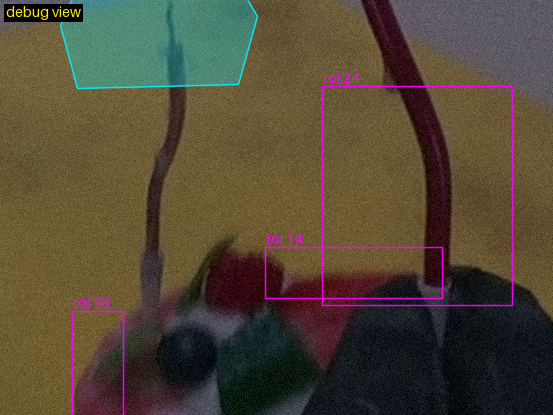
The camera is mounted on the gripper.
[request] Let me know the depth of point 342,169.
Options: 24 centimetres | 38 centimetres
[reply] 38 centimetres
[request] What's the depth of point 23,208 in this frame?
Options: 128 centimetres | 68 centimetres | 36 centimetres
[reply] 36 centimetres
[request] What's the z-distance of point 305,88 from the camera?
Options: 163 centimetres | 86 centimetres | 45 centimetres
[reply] 45 centimetres
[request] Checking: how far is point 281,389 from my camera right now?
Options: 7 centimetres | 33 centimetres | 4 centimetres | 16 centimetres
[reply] 16 centimetres
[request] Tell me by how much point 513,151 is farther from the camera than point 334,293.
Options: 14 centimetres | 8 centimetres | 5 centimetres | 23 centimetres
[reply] 23 centimetres
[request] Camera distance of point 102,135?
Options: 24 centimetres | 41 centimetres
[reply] 41 centimetres
